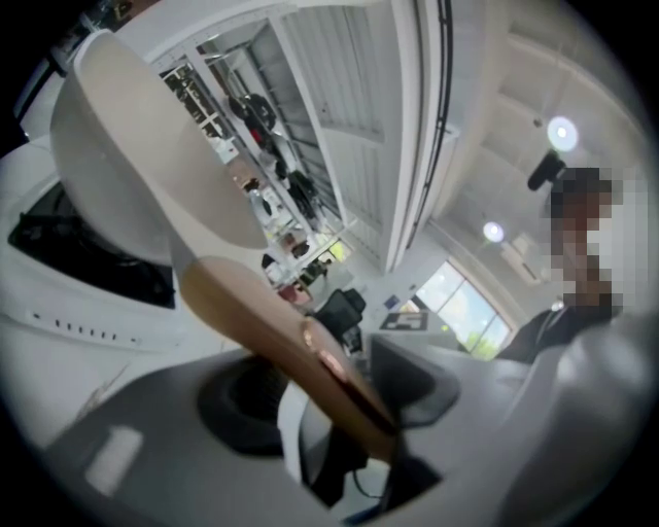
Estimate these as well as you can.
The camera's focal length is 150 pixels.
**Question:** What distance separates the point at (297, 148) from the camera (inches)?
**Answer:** 51.7 in

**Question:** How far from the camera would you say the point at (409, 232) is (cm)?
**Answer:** 285.6 cm

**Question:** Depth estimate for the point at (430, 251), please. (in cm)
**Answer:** 465.3 cm

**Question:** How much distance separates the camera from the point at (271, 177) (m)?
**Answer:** 0.877 m

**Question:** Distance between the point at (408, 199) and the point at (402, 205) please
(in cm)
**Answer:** 14.2 cm

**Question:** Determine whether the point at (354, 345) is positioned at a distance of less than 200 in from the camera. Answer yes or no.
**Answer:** Yes

